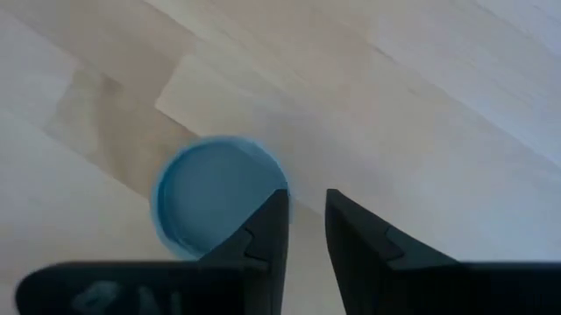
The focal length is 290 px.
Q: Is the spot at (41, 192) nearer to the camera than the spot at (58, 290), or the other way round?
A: The spot at (58, 290).
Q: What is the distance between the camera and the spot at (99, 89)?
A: 0.166 m.
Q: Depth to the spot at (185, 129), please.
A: 0.166 m.
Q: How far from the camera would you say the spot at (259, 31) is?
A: 0.161 m.
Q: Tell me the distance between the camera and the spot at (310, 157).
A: 0.165 m.
